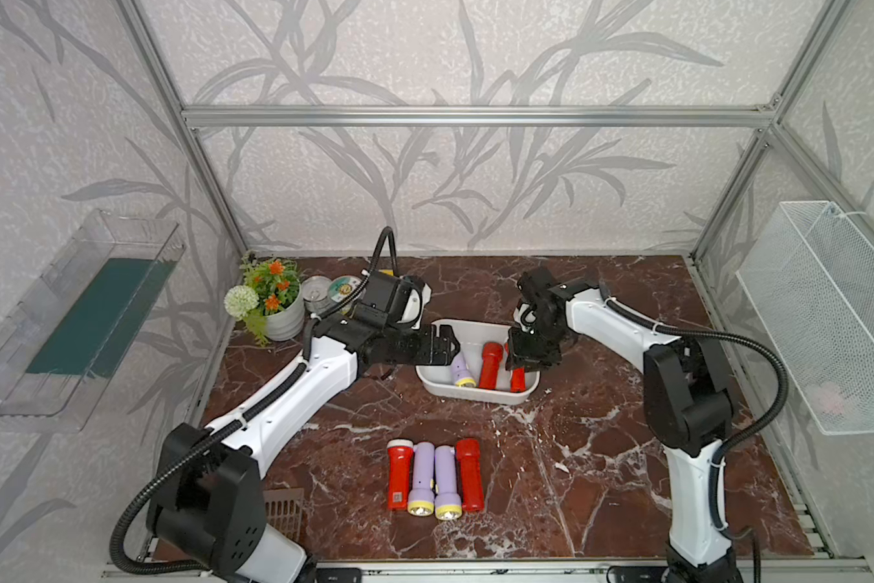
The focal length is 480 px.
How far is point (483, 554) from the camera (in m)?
0.793
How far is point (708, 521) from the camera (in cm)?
62.0
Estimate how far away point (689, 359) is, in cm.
60.4
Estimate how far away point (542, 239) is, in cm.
124.9
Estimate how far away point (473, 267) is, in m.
1.214
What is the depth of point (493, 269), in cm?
121.0
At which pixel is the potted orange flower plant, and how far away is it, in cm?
(270, 301), 96.9 cm
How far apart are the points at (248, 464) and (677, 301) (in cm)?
102.6
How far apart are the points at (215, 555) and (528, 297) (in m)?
0.583
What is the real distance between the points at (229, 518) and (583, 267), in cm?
99.2
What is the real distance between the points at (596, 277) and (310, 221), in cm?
73.3
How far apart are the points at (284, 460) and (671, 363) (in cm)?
70.6
